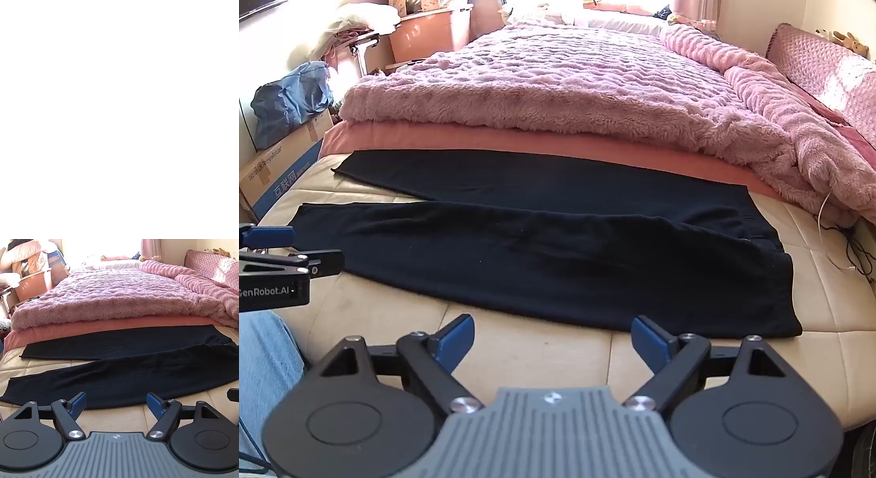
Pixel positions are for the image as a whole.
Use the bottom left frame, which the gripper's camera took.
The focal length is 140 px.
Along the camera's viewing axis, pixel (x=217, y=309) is 61 cm out.
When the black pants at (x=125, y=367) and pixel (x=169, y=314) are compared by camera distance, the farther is pixel (x=169, y=314).
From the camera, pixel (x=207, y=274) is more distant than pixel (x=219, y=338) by 91 cm.
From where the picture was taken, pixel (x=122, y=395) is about 34 cm away.
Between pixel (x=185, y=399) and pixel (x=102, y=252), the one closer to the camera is pixel (x=185, y=399).
